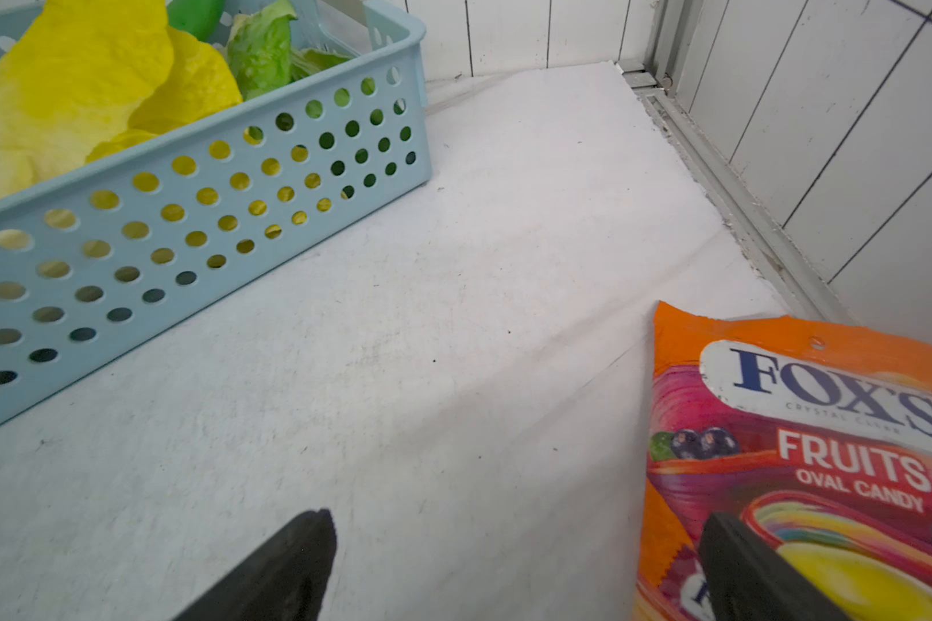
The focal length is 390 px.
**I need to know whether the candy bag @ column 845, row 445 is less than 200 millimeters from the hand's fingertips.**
yes

